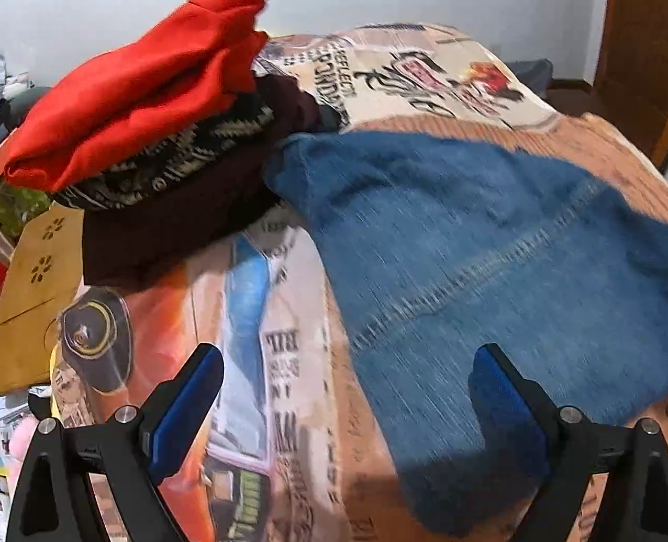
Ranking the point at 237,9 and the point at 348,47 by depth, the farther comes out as the point at 348,47.
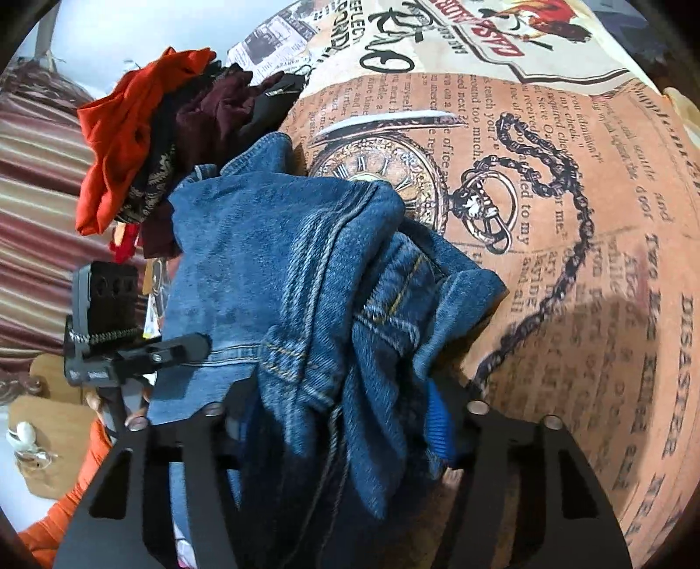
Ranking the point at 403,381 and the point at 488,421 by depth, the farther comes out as the point at 403,381.
